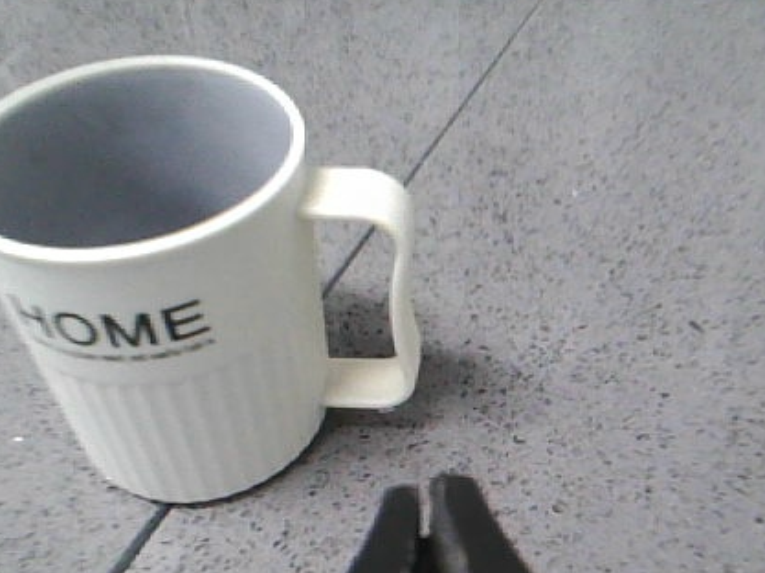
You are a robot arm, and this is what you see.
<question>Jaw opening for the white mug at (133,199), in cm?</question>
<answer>8.7</answer>
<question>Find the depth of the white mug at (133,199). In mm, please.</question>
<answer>251</answer>
